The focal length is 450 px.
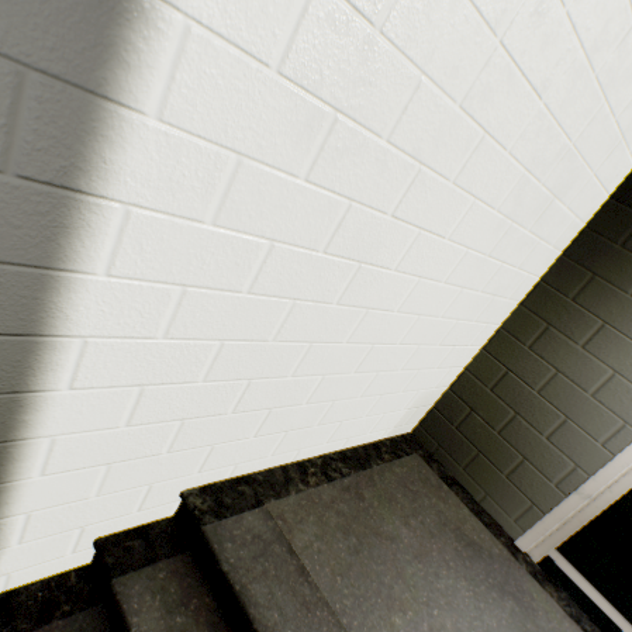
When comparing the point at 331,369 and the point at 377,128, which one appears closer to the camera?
the point at 377,128

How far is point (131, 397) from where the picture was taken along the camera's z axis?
1.22 m

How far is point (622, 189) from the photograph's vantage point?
245 cm

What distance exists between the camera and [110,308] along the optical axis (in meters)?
1.01

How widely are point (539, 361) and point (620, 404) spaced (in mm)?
433

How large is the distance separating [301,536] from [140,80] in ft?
5.55

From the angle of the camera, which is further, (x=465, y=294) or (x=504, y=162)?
(x=465, y=294)

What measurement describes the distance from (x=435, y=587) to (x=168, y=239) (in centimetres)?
190

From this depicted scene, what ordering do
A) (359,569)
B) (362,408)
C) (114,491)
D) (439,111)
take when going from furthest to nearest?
(362,408) > (359,569) > (114,491) > (439,111)

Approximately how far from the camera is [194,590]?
156 cm

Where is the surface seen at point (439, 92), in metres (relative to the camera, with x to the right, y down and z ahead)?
(0.32, -0.57, 1.26)

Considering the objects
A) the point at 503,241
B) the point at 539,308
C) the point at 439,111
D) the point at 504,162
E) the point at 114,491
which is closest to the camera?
the point at 439,111

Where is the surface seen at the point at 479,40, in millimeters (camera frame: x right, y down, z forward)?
(403, -680, 1231)

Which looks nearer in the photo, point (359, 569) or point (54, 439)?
point (54, 439)

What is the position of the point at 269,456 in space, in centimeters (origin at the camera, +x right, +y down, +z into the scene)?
(-22, 65, 200)

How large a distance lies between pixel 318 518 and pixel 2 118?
182cm

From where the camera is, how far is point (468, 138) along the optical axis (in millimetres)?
1451

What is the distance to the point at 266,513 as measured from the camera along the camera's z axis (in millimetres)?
1824

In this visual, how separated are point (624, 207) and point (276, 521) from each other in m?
2.30

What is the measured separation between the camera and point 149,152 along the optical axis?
869 mm

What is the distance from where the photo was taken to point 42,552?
140 centimetres

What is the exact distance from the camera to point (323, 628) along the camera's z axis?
1506mm

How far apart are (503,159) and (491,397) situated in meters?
1.58
